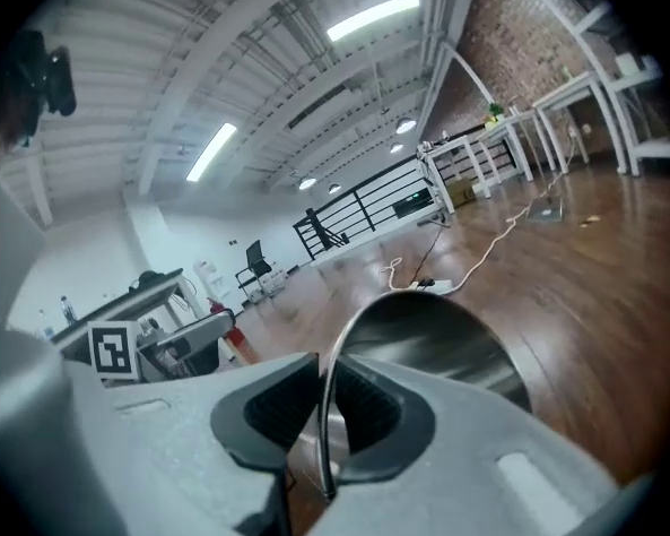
<question>Tell me how far into the scene the point at (440, 234) sits, measured from the camera.</question>
<answer>~1.32 meters</answer>
<question>Out of the point at (289, 292) and the point at (257, 235), which one is the farther away?</question>
<answer>The point at (257, 235)</answer>
<question>Which object lies further away from the lens, the point at (273, 239) or the point at (194, 188)?</question>
<answer>The point at (273, 239)</answer>
<question>Let me check the distance from the point at (273, 239) to the point at (194, 188).</question>
<answer>~2.37 meters</answer>
<question>Depth estimate for the point at (429, 183), please.</question>
<answer>~1.94 meters</answer>
<question>Give the depth of the point at (397, 271) relative to the camera.</question>
<answer>~1.11 meters</answer>
<question>Distance between the point at (429, 183) and the point at (289, 292) please</question>
<answer>~2.39 meters</answer>
